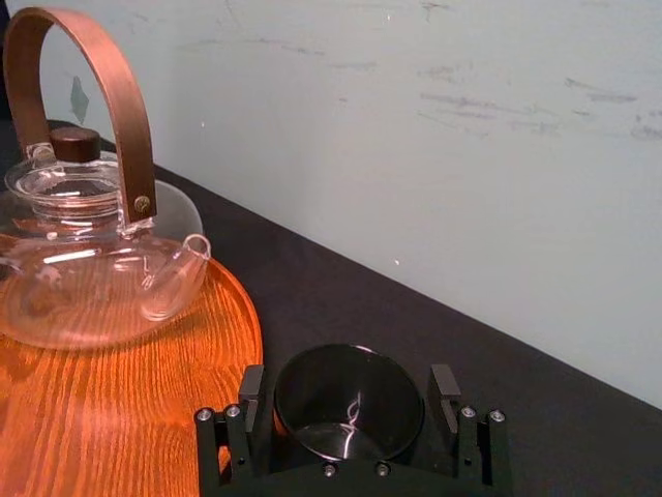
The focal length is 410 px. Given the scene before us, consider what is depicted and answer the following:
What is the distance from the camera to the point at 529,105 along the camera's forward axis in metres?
0.28

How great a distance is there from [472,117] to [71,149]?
0.27 m

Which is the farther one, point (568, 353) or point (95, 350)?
point (568, 353)

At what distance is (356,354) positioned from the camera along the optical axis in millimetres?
209

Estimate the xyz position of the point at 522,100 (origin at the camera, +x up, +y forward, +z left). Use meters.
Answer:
(0.107, 0.282, -0.132)

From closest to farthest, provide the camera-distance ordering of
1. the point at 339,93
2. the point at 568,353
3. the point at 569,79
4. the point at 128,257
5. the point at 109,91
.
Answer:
the point at 109,91 < the point at 128,257 < the point at 569,79 < the point at 568,353 < the point at 339,93

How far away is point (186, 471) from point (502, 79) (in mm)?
312

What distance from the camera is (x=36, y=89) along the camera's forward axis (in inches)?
10.70

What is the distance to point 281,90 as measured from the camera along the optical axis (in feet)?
1.35

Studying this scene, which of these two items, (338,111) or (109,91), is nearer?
(109,91)

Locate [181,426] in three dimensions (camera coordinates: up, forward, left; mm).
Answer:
(-94, 221, 83)

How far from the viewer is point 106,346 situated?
0.27m

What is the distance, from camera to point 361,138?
372mm

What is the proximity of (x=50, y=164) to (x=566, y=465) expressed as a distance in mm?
365

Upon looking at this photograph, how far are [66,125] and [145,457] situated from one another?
748mm

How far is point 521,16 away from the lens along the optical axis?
0.27 meters

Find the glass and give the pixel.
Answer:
(348, 402)

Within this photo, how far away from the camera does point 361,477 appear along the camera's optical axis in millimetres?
120
